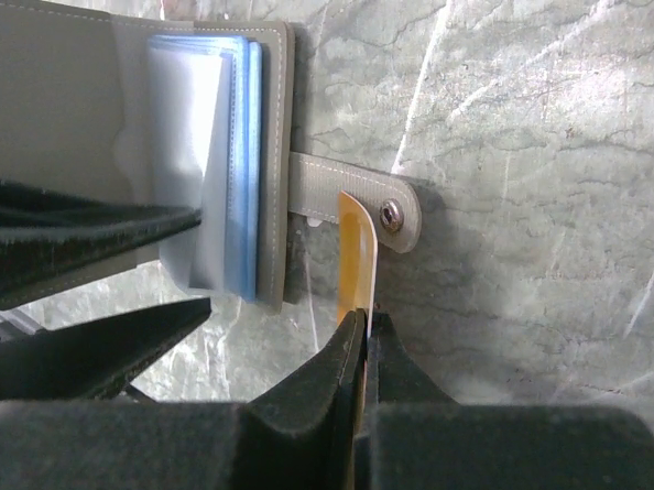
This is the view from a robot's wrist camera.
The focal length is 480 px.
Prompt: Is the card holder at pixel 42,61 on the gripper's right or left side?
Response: left

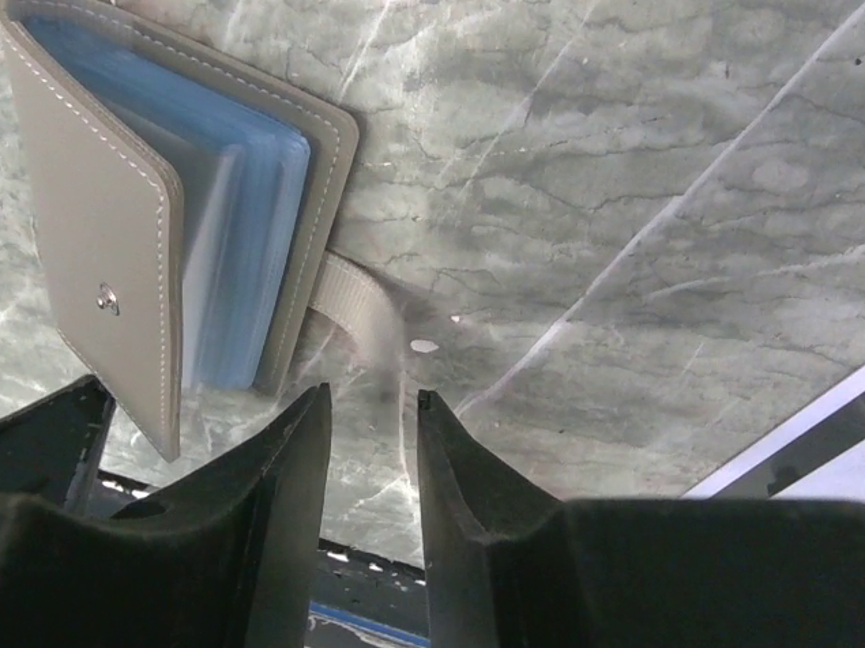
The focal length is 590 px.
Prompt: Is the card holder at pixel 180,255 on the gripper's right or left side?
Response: left

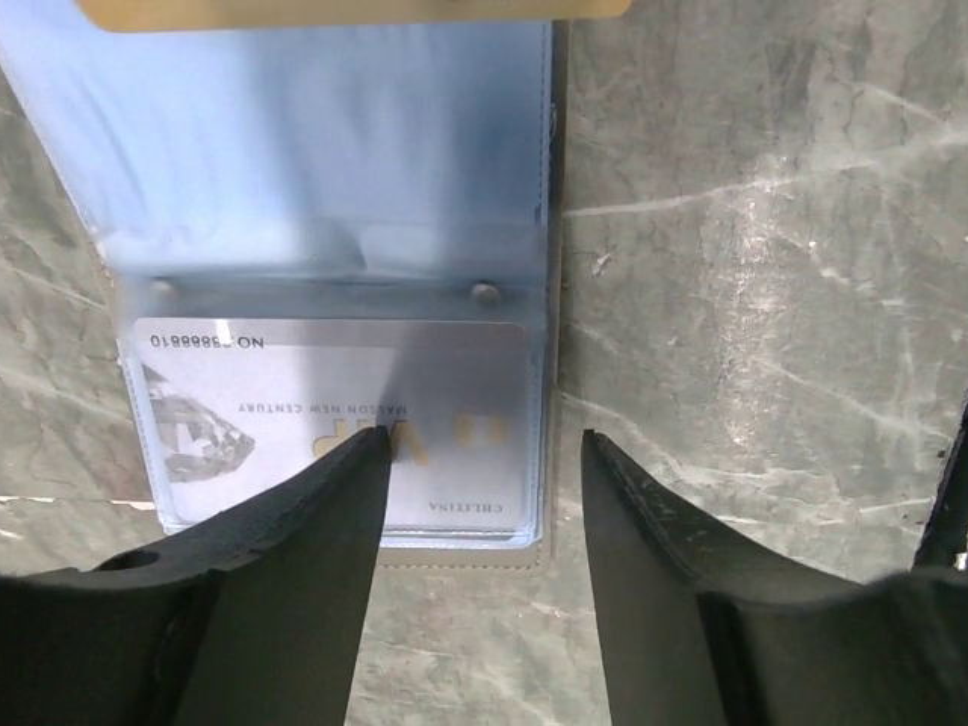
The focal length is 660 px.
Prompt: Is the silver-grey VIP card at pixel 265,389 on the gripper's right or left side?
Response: left

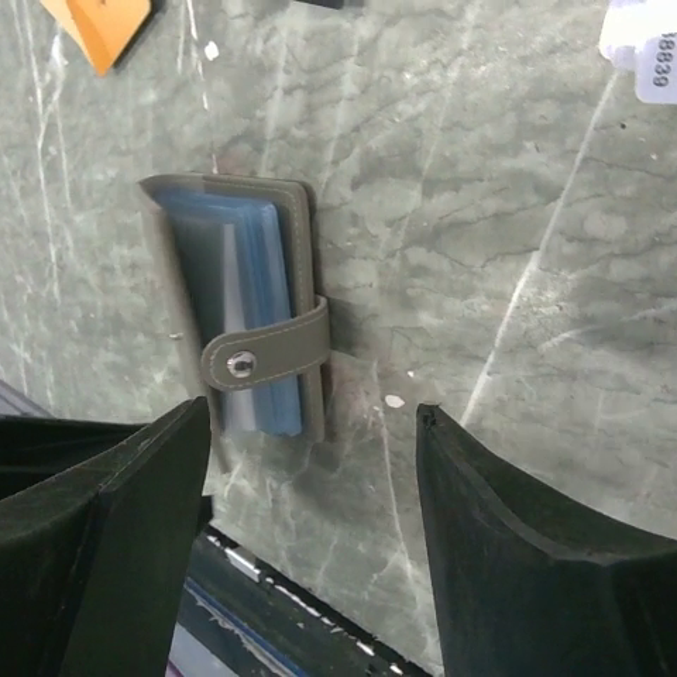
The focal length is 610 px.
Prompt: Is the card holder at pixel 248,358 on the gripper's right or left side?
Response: left

